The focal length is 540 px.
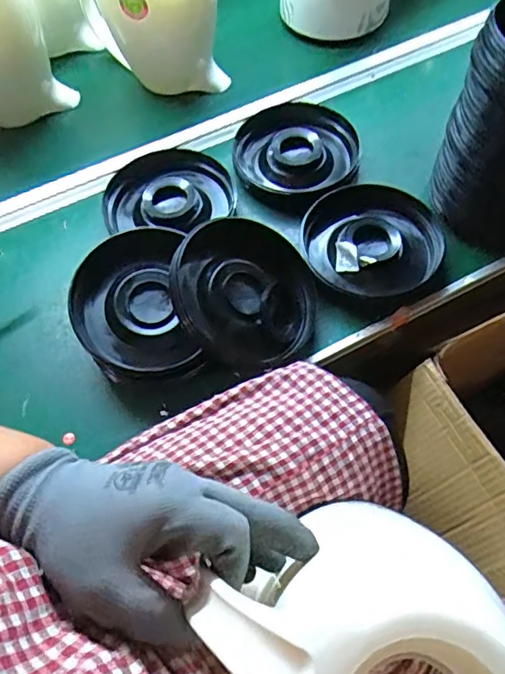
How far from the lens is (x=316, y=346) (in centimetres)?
55.5

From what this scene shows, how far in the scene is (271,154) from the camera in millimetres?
670

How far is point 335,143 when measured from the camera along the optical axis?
2.148 feet

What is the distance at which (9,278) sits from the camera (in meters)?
0.62

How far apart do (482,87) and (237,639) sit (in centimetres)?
52.8

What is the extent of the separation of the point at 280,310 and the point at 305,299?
1.28 inches

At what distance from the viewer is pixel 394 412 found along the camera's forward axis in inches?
23.92

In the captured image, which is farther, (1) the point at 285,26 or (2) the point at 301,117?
(1) the point at 285,26

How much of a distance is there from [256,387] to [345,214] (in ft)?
0.87

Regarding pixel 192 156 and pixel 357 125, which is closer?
pixel 192 156

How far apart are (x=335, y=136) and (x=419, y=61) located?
218mm

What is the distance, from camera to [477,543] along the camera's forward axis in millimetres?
554

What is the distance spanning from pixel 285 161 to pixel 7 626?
1.914ft

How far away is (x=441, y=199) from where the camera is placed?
0.63m

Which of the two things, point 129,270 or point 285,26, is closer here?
point 129,270

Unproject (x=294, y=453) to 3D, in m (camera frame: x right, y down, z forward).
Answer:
(0.034, 0.093, 0.431)

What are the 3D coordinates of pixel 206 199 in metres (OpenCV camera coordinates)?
(-0.058, -0.175, 0.679)

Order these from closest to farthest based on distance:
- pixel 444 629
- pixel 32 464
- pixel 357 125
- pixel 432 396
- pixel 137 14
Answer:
pixel 444 629, pixel 32 464, pixel 432 396, pixel 137 14, pixel 357 125

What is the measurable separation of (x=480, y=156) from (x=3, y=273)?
54.6 cm

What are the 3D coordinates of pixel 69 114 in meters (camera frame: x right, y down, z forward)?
(-0.260, -0.316, 0.759)

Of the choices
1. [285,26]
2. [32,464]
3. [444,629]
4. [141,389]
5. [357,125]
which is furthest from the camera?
[285,26]

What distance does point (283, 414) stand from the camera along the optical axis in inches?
17.97

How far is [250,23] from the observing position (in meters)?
0.82
